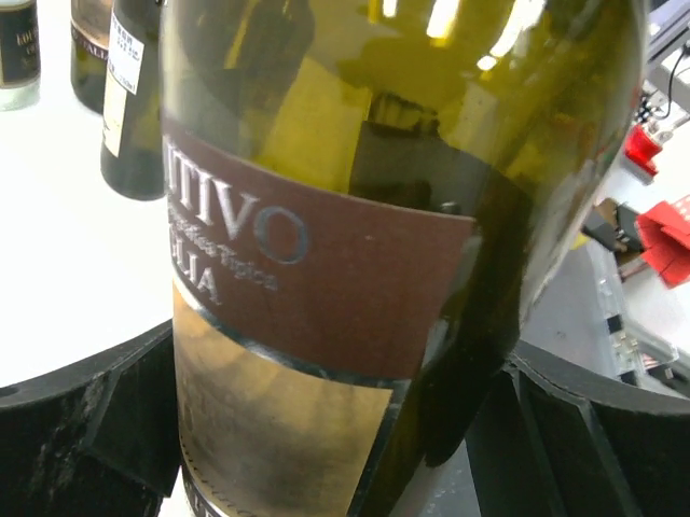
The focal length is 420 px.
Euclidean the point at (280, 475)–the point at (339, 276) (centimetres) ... 5.0
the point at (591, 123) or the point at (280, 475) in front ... point at (591, 123)
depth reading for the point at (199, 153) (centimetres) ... 6.2
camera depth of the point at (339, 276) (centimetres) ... 6.3
